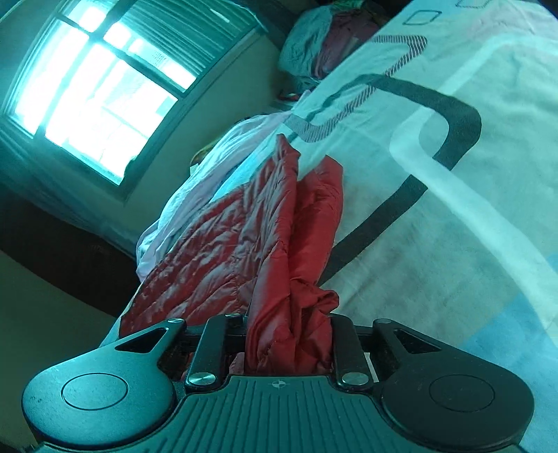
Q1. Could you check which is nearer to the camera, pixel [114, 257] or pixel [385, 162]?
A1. pixel [385, 162]

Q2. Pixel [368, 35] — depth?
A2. 81.3 cm

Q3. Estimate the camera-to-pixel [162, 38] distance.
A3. 116.3 cm

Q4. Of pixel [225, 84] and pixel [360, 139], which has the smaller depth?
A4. pixel [360, 139]

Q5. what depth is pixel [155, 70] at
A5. 127.0 cm

